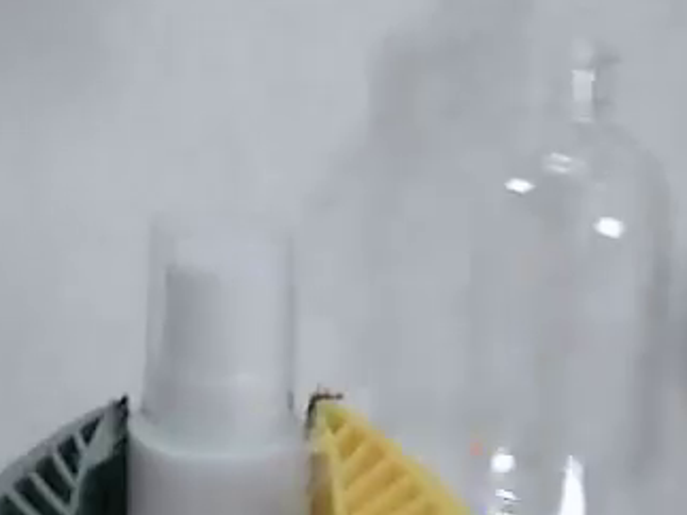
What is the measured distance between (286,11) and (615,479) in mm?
123

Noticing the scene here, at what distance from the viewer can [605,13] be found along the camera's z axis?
191mm

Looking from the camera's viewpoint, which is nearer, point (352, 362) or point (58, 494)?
point (58, 494)

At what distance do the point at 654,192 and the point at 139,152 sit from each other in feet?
0.337

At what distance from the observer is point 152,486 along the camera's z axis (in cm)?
11.4

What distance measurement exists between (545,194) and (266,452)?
0.103 meters

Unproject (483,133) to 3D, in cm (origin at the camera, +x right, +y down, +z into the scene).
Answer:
(2.7, -2.4, 19.4)

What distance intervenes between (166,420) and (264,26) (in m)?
0.093

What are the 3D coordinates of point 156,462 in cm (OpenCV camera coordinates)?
(-2.2, 2.5, 11.3)

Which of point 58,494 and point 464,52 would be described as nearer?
point 58,494

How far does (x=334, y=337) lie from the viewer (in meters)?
0.202

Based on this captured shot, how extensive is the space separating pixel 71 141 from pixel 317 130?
48mm

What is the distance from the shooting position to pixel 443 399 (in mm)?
208

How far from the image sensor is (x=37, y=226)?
0.187 metres

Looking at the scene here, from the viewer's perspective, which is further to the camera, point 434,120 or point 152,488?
point 434,120

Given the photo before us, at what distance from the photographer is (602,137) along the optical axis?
0.646ft

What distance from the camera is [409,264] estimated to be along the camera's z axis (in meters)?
0.199

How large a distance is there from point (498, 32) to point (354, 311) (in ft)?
0.201

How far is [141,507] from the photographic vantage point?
4.55 inches

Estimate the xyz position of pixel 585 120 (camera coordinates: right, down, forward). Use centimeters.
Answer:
(4.7, -2.7, 19.6)

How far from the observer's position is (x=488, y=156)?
0.640 ft
